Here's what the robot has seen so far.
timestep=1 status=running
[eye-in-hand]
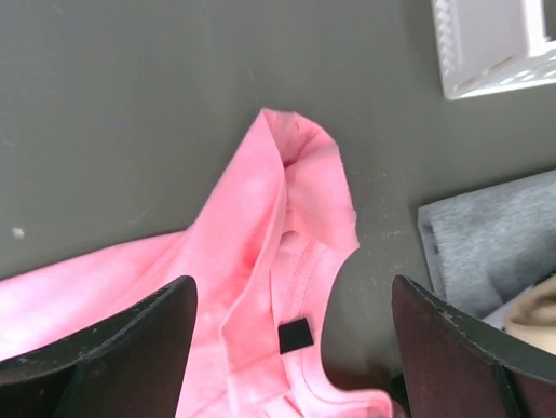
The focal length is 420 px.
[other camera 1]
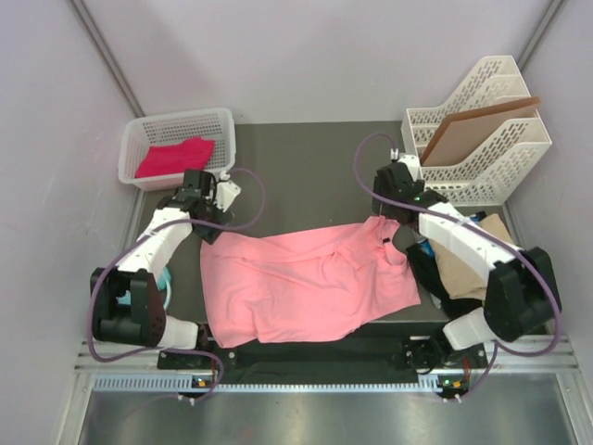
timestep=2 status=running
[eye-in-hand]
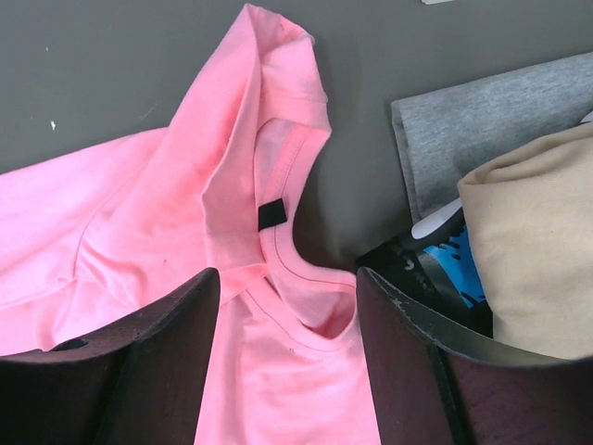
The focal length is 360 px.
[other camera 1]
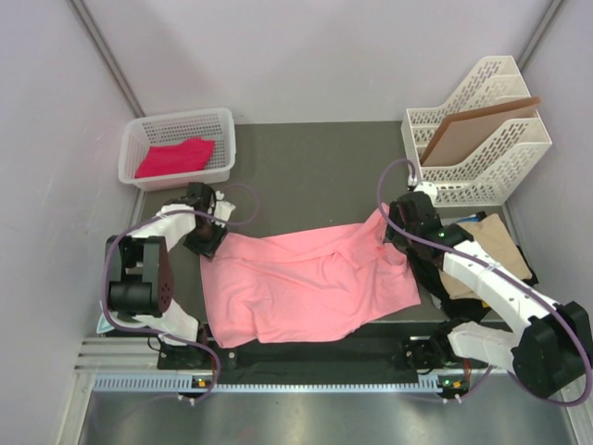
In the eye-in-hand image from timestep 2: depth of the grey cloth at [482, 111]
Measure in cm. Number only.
20.6
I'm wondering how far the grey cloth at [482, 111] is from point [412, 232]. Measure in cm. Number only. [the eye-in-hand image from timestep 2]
8.0
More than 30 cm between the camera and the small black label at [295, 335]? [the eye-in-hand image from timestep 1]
No
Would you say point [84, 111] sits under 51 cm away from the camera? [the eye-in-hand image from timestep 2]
Yes
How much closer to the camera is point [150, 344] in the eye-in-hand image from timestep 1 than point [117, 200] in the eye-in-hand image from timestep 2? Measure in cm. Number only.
13.4
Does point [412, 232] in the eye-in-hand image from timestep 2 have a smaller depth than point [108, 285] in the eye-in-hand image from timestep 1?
Yes
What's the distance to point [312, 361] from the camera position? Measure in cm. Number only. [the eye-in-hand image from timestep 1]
23.1
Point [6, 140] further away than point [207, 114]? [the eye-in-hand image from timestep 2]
Yes
